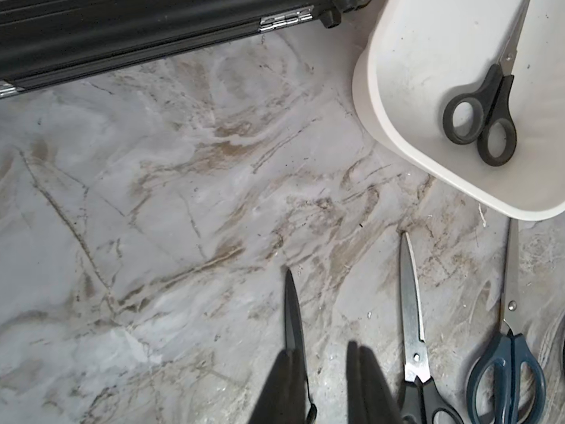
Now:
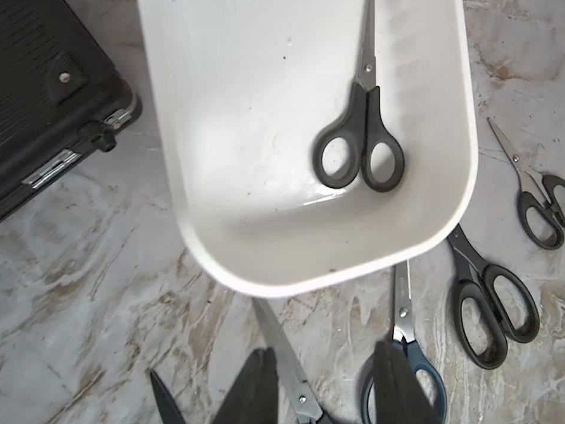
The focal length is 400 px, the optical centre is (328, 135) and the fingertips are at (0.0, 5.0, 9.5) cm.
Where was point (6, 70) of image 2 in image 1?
out of view
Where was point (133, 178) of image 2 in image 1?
[331, 67]
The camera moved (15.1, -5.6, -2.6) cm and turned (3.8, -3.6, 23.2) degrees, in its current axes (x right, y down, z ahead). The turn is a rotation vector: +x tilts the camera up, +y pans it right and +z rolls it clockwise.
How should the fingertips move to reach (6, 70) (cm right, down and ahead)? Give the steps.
In image 1: out of view, so can't triangulate
Estimated depth ≈ 23.8 cm
Right of the camera ≈ -19.2 cm
Down from the camera ≈ -3.7 cm
Offset = (right, down, depth) − fingertips = (-19.2, -3.7, 23.8) − (0.0, 5.0, 9.5) = (-19.2, -8.7, 14.3) cm
Between the fingers? no
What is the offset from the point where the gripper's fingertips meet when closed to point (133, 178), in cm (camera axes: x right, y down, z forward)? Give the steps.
In image 1: (331, 67)
Lens distortion: small
Corrected for the turn = (331, 67) rotated by (-3.8, 3.6, -23.2) degrees = (334, 93)
Parallax in x = 334 − 133 = 201 px
Pixels from centre = 334 − 328 = 6 px
Depth = (focal length × move right − pixels from centre × move ahead) ÷ parallax = (400 × 15.1 − 6 × (-2.6)) ÷ 201 = (6040 − (-15.6)) ÷ 201 = 6055.6 ÷ 201 = 30.1 cm
Right of the camera ≈ -14.7 cm
Down from the camera ≈ 2.9 cm
Offset = (right, down, depth) − fingertips = (-14.7, 2.9, 30.1) − (0.0, 5.0, 9.5) = (-14.7, -2.1, 20.6) cm
Between the fingers? no
